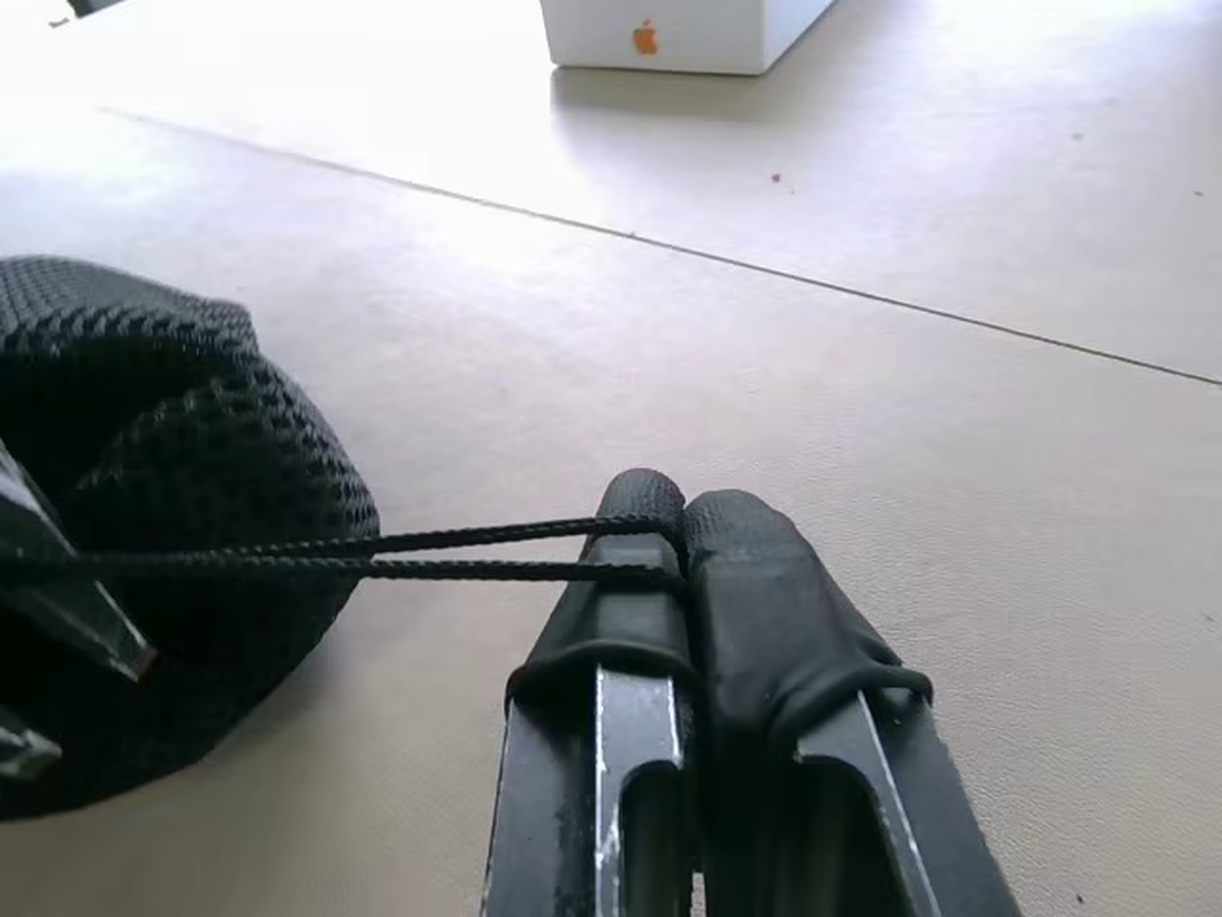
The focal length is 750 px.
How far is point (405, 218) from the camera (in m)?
0.262
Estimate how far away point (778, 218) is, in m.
0.220
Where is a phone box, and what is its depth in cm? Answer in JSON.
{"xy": [678, 29], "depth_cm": 28.7}
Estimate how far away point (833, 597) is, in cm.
6.6
